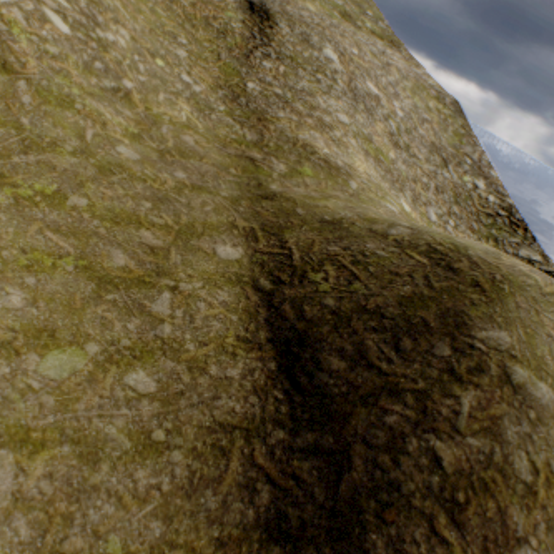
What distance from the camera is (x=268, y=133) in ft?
104

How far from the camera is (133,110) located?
26.4 m

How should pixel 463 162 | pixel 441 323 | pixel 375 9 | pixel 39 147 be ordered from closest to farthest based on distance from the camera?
pixel 441 323
pixel 39 147
pixel 463 162
pixel 375 9

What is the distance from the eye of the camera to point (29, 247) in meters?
17.3

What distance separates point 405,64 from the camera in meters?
59.6

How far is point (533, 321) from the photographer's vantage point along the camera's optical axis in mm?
20525

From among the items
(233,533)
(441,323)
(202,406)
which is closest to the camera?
(233,533)

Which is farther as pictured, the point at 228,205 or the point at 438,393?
the point at 228,205

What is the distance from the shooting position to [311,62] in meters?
41.7

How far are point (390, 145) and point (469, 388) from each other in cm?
2880

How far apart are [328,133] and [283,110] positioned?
3387 millimetres

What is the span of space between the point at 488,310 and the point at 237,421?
9.92 metres

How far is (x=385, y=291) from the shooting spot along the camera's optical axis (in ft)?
65.8

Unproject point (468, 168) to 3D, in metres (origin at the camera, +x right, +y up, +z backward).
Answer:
(17.21, 9.85, -49.86)

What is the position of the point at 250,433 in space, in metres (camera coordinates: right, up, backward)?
(-0.85, -4.80, -16.32)

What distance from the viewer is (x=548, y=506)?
17209mm

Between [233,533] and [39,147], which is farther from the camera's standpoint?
[39,147]

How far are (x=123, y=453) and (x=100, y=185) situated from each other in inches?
434

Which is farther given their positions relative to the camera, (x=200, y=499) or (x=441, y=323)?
(x=441, y=323)

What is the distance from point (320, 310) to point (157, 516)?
8841mm

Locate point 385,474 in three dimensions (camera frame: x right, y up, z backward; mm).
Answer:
(3139, -5816, -15905)

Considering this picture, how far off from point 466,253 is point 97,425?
15761 mm

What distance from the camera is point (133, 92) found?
27.3 m
